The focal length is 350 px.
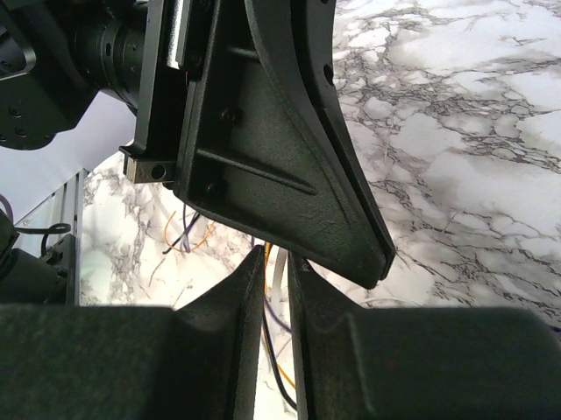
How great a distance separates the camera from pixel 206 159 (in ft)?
0.424

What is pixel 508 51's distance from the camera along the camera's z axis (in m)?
0.292

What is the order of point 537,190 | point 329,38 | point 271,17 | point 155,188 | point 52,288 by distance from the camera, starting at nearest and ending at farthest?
1. point 271,17
2. point 329,38
3. point 537,190
4. point 52,288
5. point 155,188

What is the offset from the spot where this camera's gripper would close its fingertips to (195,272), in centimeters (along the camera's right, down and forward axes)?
(-7.2, 3.7, 16.2)

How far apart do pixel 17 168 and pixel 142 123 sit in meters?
0.628

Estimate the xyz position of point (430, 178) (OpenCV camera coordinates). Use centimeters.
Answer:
(10.9, -2.5, 25.1)

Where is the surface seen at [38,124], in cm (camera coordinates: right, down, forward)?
(-12.5, -4.5, 17.4)

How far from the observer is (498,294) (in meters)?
0.184

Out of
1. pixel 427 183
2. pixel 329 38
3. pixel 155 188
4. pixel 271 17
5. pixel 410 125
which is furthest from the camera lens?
pixel 155 188

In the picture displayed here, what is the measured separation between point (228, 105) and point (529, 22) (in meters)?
0.323

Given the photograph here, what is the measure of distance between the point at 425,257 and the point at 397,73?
8.62 inches

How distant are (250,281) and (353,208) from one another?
4.0cm

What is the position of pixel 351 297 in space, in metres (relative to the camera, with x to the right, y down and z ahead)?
(0.045, 0.056, 0.224)

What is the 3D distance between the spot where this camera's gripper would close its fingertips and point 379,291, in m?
0.101

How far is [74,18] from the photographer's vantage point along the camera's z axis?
0.504 feet

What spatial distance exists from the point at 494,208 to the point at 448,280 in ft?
0.187

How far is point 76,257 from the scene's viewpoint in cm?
43.5

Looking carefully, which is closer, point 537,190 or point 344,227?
point 344,227

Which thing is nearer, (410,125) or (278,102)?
(278,102)

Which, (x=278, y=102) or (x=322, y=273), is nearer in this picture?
(x=278, y=102)

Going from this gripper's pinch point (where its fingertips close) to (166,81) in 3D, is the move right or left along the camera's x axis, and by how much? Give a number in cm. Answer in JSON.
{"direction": "left", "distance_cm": 3.6}

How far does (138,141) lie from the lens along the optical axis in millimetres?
132

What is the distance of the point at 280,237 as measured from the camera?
4.86 inches

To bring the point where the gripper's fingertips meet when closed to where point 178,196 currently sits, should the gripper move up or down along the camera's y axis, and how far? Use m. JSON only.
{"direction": "up", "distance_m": 0.024}

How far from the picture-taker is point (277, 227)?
12.6cm

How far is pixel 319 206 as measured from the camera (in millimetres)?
115

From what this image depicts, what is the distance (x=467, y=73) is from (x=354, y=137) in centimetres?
11.1
